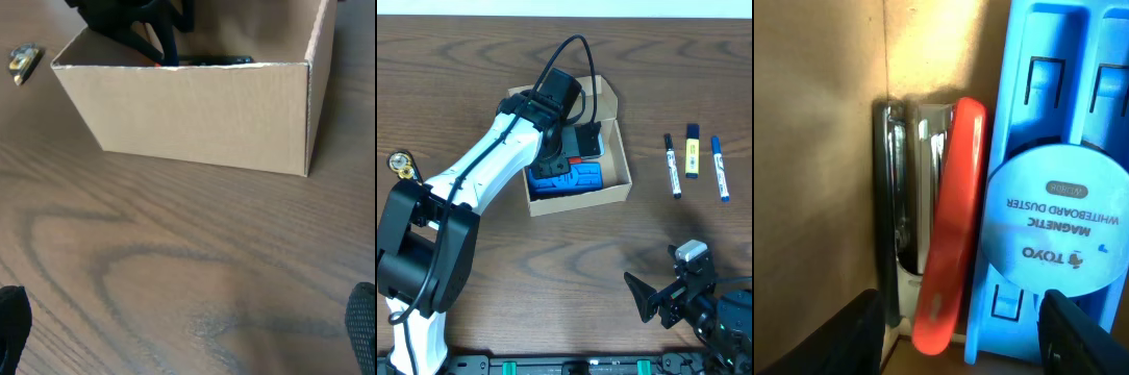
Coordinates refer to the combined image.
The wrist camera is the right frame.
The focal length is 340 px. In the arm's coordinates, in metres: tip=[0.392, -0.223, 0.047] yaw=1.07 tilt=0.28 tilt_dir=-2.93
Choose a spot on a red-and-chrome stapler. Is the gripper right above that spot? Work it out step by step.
Red-and-chrome stapler: at (938, 234)
Where the gripper would land: (971, 261)
Gap right in the picture: about -0.012 m
Gap up in the picture: about 0.009 m
Picture right, in the arm's axes = (cos(yaw), sin(yaw)) = (cos(1.07), sin(1.07)) = (0.480, 0.877)
Picture up, in the arm's axes = (-sin(yaw), cos(yaw)) = (-0.877, 0.480)
Move = gap right * picture right + gap up * picture up = -0.012 * (0.480, 0.877) + 0.009 * (-0.877, 0.480) = (-0.014, -0.006) m
Goal = tip + move = (0.392, -0.223) + (-0.014, -0.006) = (0.378, -0.229) m
Length of the move = sqrt((-0.014)^2 + (-0.006)^2) = 0.015 m
Lined up (within 0.02 m)? 0.015 < 0.02, so yes
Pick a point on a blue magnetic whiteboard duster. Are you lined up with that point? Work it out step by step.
Blue magnetic whiteboard duster: at (1078, 156)
Where the gripper would land: (971, 261)
Gap right in the picture: about 0.033 m
Gap up in the picture: about 0.041 m
Picture right, in the arm's axes = (cos(yaw), sin(yaw)) = (cos(1.07), sin(1.07)) = (0.480, 0.877)
Picture up, in the arm's axes = (-sin(yaw), cos(yaw)) = (-0.877, 0.480)
Move = gap right * picture right + gap up * picture up = 0.033 * (0.480, 0.877) + 0.041 * (-0.877, 0.480) = (-0.020, 0.049) m
Goal = tip + move = (0.392, -0.223) + (-0.020, 0.049) = (0.372, -0.174) m
Length of the move = sqrt((-0.020)^2 + 0.049^2) = 0.053 m
Lined up (within 0.02 m)? 0.053 >= 0.02, so no
